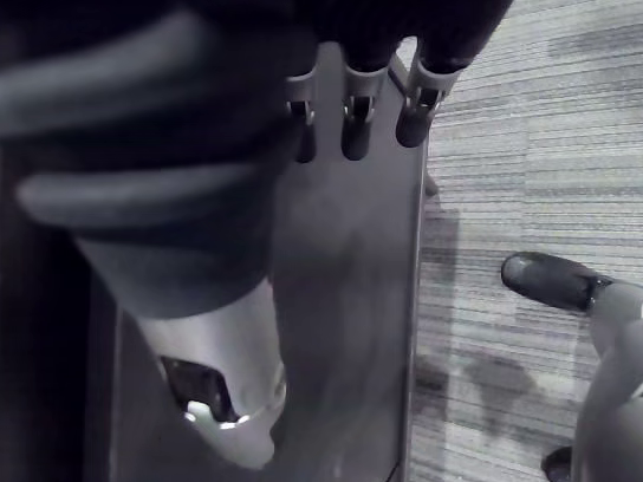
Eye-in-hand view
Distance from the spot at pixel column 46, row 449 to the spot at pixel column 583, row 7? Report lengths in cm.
Just about 79 centimeters.
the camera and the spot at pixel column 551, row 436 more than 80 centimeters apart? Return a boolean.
false
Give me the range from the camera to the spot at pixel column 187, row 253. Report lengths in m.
That's 0.06 meters.
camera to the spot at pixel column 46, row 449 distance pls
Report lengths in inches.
It's roughly 3 inches from the lens.
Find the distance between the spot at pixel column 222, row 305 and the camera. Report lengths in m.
About 0.06 meters from the camera.
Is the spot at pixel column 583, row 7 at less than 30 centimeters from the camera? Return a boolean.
false
